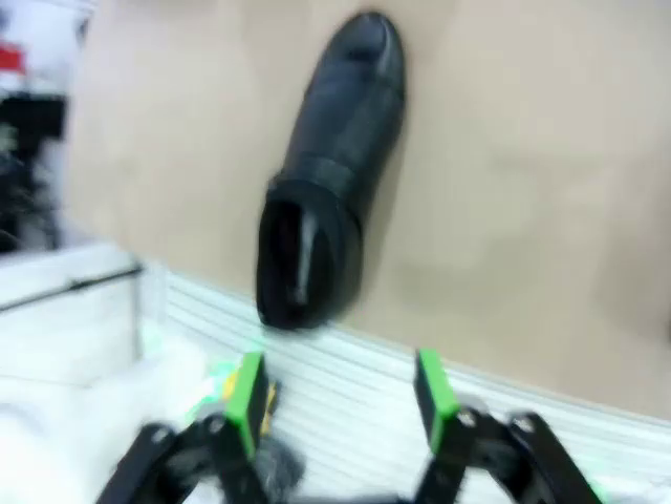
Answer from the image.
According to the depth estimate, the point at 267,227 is 262 millimetres from the camera.
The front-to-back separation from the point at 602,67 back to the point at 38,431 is 139 millimetres.
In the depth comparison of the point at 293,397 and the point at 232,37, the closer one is the point at 232,37.
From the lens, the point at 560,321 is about 278 millimetres away.
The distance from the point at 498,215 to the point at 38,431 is 592 millimetres.
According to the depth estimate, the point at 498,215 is 283 millimetres from the camera.
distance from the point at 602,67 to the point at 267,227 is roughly 291 millimetres
